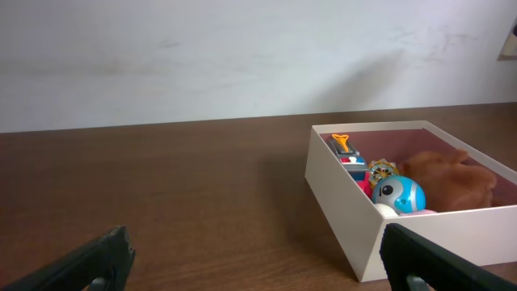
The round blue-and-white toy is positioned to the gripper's right.
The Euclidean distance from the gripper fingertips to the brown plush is 12.0 in.
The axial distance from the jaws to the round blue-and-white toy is 6.8 in.
